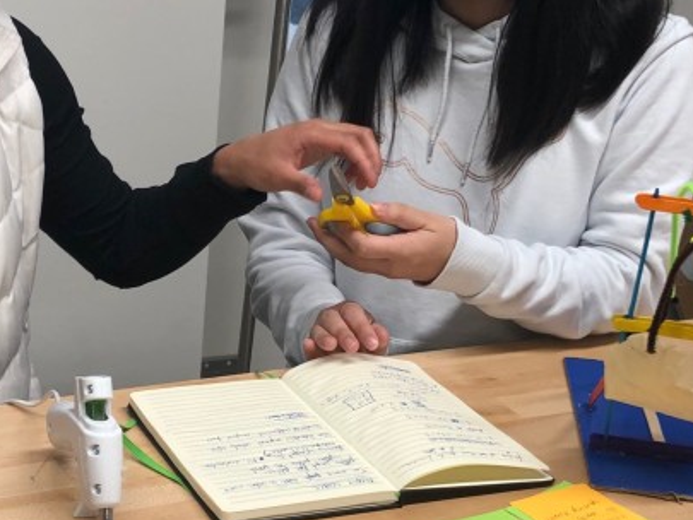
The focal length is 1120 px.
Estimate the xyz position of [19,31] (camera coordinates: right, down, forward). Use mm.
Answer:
(-394, -275, 1314)

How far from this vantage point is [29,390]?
1363 millimetres

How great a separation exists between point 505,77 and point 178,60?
30.2 inches

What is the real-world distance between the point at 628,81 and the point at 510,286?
361mm

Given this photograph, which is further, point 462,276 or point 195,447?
point 462,276

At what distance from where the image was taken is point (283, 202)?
1593 mm

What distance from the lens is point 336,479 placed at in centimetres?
104

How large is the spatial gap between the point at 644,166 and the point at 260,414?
0.63 metres

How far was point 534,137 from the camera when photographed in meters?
1.47

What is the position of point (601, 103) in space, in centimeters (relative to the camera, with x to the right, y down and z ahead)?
(33, -21, 148)

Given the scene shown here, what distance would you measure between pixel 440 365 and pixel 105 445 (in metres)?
0.53

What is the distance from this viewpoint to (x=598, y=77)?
1490 mm

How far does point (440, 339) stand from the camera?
1520mm

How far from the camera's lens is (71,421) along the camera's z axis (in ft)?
3.11

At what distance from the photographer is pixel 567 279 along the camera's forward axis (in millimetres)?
1369

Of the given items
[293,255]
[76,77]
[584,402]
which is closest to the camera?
[584,402]

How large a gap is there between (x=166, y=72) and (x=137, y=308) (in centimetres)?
46

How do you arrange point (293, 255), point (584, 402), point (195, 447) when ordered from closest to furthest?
point (195, 447), point (584, 402), point (293, 255)

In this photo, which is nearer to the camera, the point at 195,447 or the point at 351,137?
the point at 195,447

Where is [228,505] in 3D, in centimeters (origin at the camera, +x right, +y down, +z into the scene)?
(-10, 21, 98)

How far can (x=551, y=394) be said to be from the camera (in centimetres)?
130

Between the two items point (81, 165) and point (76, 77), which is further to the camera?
point (76, 77)

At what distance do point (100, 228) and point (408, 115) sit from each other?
45 cm
